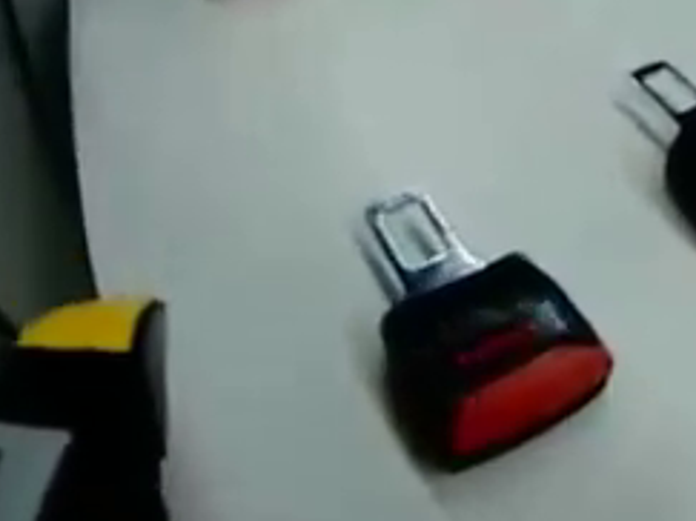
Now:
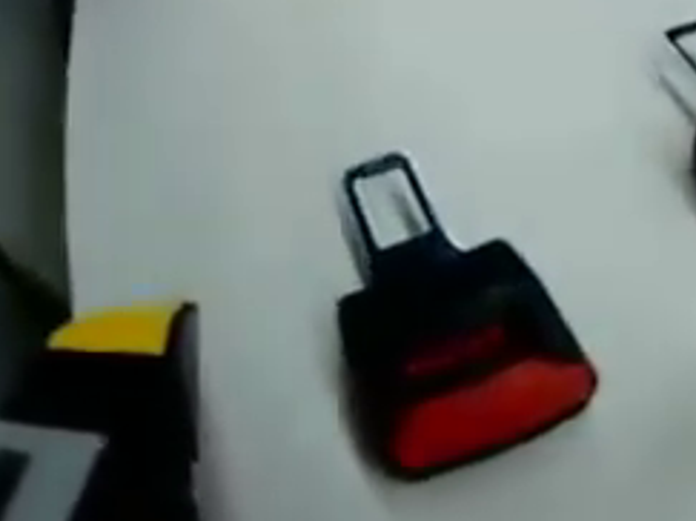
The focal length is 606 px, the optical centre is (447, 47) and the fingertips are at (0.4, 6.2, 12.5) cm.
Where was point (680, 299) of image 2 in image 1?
[669, 295]
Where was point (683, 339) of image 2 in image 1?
[675, 330]
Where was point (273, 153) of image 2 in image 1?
[283, 194]
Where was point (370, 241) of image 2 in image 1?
[398, 265]
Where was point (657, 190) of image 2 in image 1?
[635, 206]
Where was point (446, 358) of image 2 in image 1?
[477, 357]
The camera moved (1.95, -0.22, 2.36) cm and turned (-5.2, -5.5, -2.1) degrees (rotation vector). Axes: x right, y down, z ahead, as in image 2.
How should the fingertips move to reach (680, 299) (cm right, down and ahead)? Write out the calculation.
Match in image 1: (669, 295)
Lens distortion: too large to triangulate
Estimated depth ≈ 14.4 cm
Right of the camera ≈ 6.2 cm
Down from the camera ≈ 6.8 cm
Offset = (right, down, depth) − fingertips = (6.2, 6.8, 14.4) − (0.4, 6.2, 12.5) = (5.8, 0.6, 1.9) cm
Between the fingers? no
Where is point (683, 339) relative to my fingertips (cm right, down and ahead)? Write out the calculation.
Match in image 1: (675, 330)
Lens distortion: large, but it has little effect on this depth
Corrected for the turn = (675, 330) rotated by (5.2, 5.5, 2.1) degrees = (724, 284)
Disparity in y = 284 − 339 = -55 px
Pixels from centre = 284 − 47 = 237 px
Depth = (focal length × move down − pixels from centre × move ahead) / disparity = (606 × (-0.22) − 237 × 2.36) / (-55) = (-133.32 − 559.32) / (-55) = -692.64 / (-55) = 12.6 cm
Right of the camera ≈ 5.7 cm
Down from the camera ≈ 7.0 cm
Offset = (right, down, depth) − fingertips = (5.7, 7.0, 12.6) − (0.4, 6.2, 12.5) = (5.3, 0.8, 0.1) cm
Between the fingers? no
